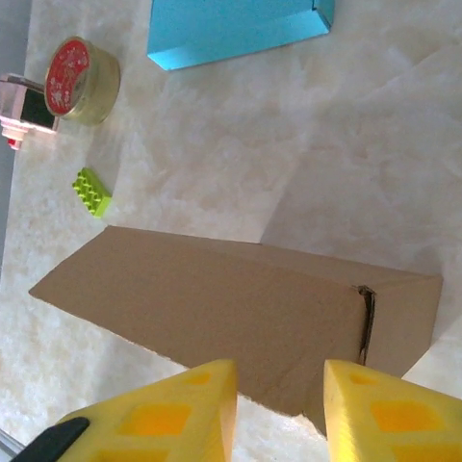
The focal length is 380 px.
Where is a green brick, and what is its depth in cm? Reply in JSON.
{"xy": [91, 191], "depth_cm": 44.9}
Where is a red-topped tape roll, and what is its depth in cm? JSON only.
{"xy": [81, 78], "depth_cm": 43.7}
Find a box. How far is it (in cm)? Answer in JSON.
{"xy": [221, 303], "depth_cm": 16.1}
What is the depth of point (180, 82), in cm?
40.4
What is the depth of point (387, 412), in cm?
7.0
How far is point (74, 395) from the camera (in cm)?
45.8
